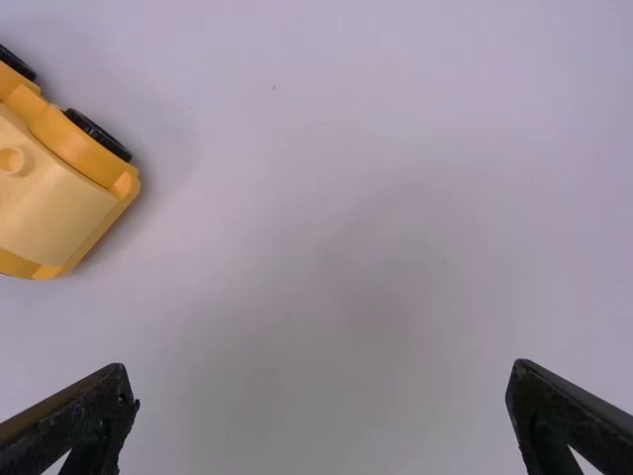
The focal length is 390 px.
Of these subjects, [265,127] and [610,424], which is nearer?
[610,424]

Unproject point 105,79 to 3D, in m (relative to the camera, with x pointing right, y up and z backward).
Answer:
(-0.088, 0.067, -0.159)

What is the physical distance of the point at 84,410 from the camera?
0.077m

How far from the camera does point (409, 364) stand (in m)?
0.170

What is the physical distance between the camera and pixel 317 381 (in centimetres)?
16.6

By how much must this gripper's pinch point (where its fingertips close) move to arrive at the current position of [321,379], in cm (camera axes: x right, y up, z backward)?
(0.1, -2.4, -7.1)

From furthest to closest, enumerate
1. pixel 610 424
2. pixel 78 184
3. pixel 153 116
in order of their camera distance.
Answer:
pixel 153 116, pixel 78 184, pixel 610 424

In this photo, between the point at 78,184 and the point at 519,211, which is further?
the point at 519,211

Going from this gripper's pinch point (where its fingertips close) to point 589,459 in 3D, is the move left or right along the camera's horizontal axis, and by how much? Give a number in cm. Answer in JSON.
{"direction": "right", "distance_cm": 4.7}

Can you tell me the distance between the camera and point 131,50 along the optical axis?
16.0cm

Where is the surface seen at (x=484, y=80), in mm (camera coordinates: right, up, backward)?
(75, 73, -173)

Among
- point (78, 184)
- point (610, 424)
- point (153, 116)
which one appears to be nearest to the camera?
point (610, 424)

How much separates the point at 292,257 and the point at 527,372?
0.101m

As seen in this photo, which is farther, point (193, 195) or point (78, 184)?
point (193, 195)

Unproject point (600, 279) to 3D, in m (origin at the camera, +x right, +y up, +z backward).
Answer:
(0.131, -0.017, -0.178)

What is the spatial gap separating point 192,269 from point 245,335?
3.6cm

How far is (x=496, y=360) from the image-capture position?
6.82 inches

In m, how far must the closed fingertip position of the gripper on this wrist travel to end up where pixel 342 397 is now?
0.080

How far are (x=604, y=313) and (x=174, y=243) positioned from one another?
0.643ft

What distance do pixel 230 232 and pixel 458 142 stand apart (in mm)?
107

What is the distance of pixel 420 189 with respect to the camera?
17.0cm

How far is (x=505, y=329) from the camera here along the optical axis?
174mm

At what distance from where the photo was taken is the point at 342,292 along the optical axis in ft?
0.548

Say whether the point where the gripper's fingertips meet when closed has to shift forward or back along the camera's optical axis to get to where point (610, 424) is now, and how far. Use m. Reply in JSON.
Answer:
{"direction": "back", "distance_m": 0.032}

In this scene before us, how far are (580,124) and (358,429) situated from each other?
17.1 cm

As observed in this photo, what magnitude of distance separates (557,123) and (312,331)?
0.479 ft

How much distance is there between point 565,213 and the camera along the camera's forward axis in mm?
176
